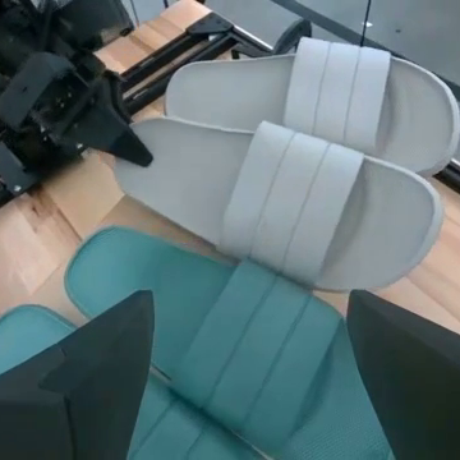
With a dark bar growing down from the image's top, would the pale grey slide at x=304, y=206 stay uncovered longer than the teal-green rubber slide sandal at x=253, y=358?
No
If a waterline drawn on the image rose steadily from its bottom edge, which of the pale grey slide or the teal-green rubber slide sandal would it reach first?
The teal-green rubber slide sandal
